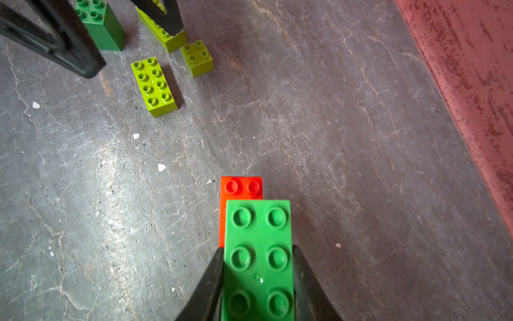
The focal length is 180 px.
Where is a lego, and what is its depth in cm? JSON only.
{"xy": [147, 69], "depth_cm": 22.3}
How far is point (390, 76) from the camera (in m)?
0.312
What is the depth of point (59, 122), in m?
0.211
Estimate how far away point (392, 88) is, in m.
0.307
